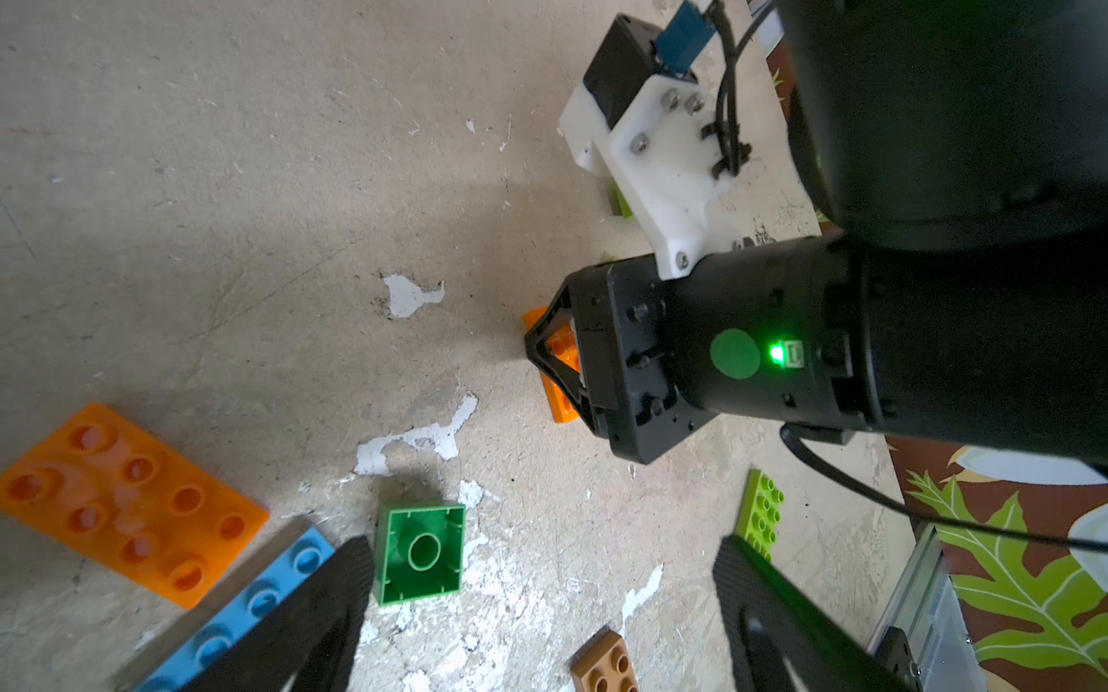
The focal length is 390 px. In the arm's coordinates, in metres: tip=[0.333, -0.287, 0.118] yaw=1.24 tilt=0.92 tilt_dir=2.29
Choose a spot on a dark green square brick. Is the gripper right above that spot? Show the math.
Dark green square brick: at (422, 550)
Where the gripper would land: (438, 521)
Gap right in the image ≈ -0.006 m
Gap up in the image ≈ -0.010 m
Image right, in the arm's axes = (cos(yaw), sin(yaw)) = (cos(1.24), sin(1.24)) = (0.325, 0.946)
Image up, in the arm's axes = (-sin(yaw), cos(yaw)) = (-0.946, 0.325)
Move = gap right * image right + gap up * image up = -0.006 * (0.325, 0.946) + (-0.010) * (-0.946, 0.325) = (0.008, -0.009) m
Goal = tip + move = (0.333, -0.287) + (0.008, -0.009) = (0.341, -0.296) m
Distance to move = sqrt(0.008^2 + (-0.009)^2) = 0.012 m
Lined up (within 0.02 m)? 0.012 < 0.02, so yes
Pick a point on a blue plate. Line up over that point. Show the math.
Blue plate: at (251, 606)
Where the gripper would land: (438, 521)
Gap right in the image ≈ -0.061 m
Gap up in the image ≈ -0.021 m
Image right, in the arm's axes = (cos(yaw), sin(yaw)) = (cos(1.24), sin(1.24)) = (0.325, 0.946)
Image up, in the arm's axes = (-sin(yaw), cos(yaw)) = (-0.946, 0.325)
Move = gap right * image right + gap up * image up = -0.061 * (0.325, 0.946) + (-0.021) * (-0.946, 0.325) = (0.000, -0.065) m
Goal = tip + move = (0.333, -0.287) + (0.000, -0.065) = (0.333, -0.352) m
Distance to move = sqrt(0.000^2 + (-0.065)^2) = 0.065 m
Lined up already (within 0.02 m)? 0.065 >= 0.02, so no
